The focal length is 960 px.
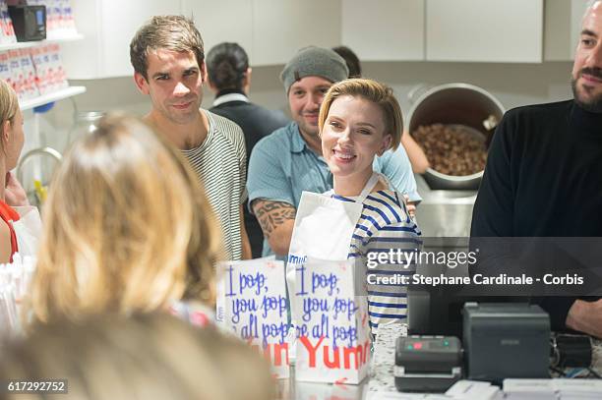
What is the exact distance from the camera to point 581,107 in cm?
222

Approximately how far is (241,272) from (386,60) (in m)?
3.07

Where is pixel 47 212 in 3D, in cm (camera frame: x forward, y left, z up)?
(111, 29, -1)

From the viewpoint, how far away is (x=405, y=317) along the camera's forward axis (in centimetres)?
213

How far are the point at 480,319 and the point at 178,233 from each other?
35.8 inches

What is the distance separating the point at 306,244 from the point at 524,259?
0.51 meters

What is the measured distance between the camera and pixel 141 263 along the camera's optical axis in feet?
3.21

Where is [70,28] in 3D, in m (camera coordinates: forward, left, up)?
(3.84, 0.92, 0.69)

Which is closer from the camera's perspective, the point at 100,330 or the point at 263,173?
the point at 100,330

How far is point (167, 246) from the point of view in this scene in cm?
101

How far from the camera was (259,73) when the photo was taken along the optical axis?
203 inches

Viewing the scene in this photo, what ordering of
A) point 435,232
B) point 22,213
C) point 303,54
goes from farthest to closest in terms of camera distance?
point 435,232 → point 303,54 → point 22,213

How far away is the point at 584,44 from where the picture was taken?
2.17m

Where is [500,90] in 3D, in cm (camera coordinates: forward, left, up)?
(504, -105, 57)

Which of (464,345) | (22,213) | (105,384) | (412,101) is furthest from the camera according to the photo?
(412,101)

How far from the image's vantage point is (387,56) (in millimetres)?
4645

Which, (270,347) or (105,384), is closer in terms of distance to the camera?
(105,384)

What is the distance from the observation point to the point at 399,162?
2734 millimetres

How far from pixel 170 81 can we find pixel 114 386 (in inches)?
78.6

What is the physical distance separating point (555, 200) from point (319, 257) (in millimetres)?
565

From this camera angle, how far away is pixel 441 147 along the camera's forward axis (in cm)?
427

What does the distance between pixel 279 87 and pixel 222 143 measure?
2527 millimetres

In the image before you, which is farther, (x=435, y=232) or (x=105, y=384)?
(x=435, y=232)
